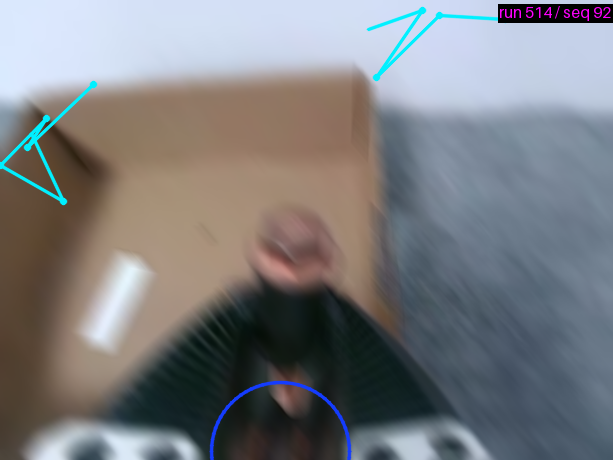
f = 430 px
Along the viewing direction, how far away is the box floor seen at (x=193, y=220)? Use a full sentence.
The distance between the lens and the box floor seen at (x=193, y=220) is 27.1 centimetres.
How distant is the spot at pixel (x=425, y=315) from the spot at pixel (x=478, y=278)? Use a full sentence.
A string stretched from the spot at pixel (x=478, y=278) to the spot at pixel (x=425, y=315) would measure 3.8 centimetres.
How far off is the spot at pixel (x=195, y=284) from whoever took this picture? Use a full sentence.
The estimated depth of the spot at pixel (x=195, y=284) from the camera is 24.8 centimetres.
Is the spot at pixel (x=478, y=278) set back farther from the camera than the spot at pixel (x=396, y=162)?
No
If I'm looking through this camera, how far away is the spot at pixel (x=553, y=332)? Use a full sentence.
The estimated depth of the spot at pixel (x=553, y=332) from the camera is 22.3 centimetres.
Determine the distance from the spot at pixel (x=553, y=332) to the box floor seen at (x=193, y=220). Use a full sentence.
Going straight from the spot at pixel (x=553, y=332) to the box floor seen at (x=193, y=220) covers 21.3 centimetres.
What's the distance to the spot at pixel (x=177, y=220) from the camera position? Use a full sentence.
Judging by eye, the spot at pixel (x=177, y=220) is 27.2 centimetres from the camera.
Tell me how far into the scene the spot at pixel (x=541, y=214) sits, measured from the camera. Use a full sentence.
The range from the camera to the spot at pixel (x=541, y=214) is 26.1 centimetres.
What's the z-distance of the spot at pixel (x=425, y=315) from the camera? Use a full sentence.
In camera coordinates, the spot at pixel (x=425, y=315) has a depth of 23.3 centimetres.
